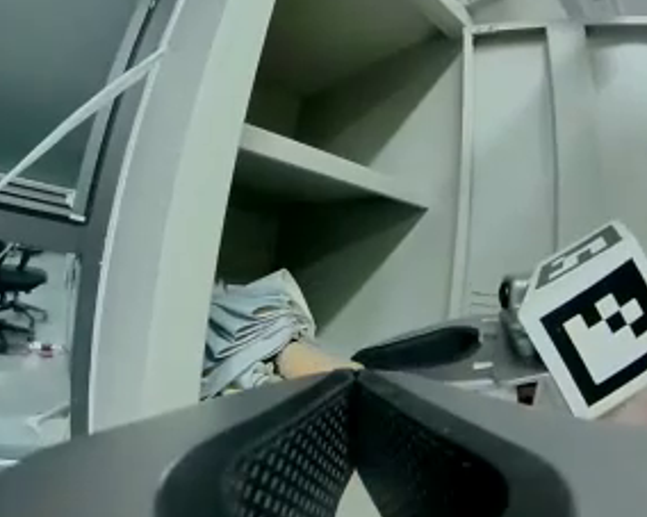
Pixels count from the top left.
estimated depth of the surface at (224,85): 17.7 cm
direct distance the surface at (342,46)–the surface at (89,87): 67.8 cm
the surface at (342,151) distance from lens: 53.5 cm
depth of the surface at (395,53): 44.2 cm
true distance the surface at (367,431) to the surface at (224,85): 18.3 cm
the surface at (342,151) to the surface at (388,424) dist: 49.3 cm
depth reading for the surface at (367,431): 10.5 cm
